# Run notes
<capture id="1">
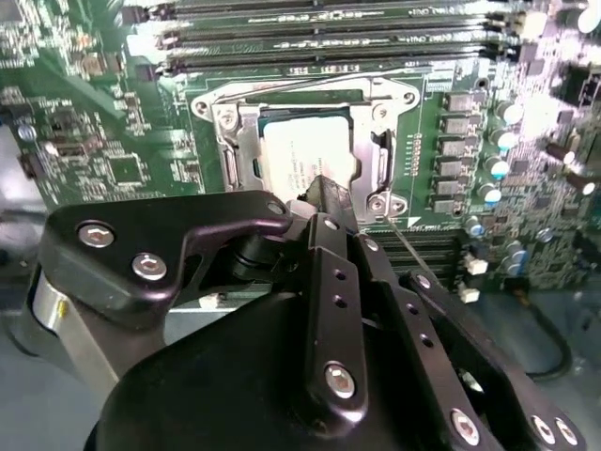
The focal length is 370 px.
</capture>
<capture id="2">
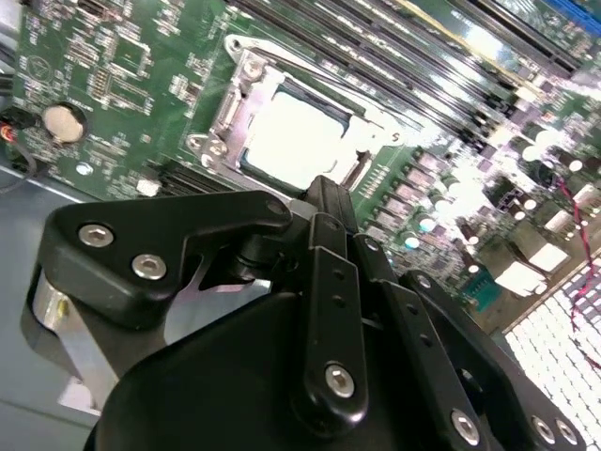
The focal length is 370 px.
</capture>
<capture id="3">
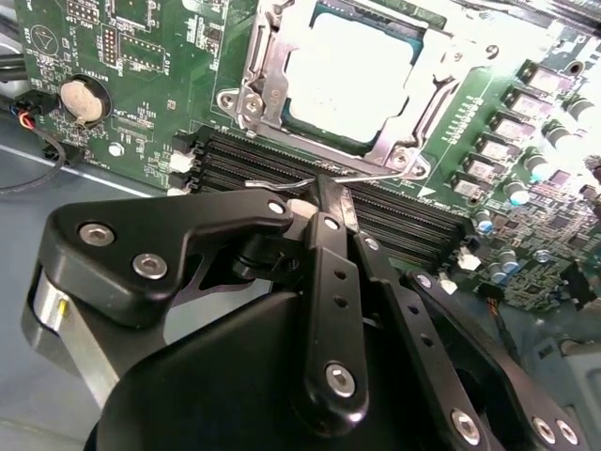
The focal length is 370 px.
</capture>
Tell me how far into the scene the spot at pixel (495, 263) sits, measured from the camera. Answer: 20.3 centimetres
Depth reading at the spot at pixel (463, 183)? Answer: 17.0 centimetres
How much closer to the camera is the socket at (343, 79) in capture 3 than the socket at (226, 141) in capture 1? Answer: 2.8 centimetres
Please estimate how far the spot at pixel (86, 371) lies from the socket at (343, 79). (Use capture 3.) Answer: 12.9 centimetres
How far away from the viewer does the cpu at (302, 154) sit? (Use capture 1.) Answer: 17.5 centimetres
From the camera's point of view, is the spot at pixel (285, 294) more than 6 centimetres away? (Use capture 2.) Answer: yes
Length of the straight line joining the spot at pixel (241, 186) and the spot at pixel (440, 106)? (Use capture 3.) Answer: 10.2 centimetres
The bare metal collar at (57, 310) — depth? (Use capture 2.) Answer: 7.4 centimetres
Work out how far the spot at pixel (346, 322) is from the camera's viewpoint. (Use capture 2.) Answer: 7.9 centimetres
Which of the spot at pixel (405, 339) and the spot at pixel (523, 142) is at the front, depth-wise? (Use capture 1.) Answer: the spot at pixel (405, 339)
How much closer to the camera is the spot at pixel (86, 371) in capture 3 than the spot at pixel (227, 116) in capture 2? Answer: 12.3 centimetres
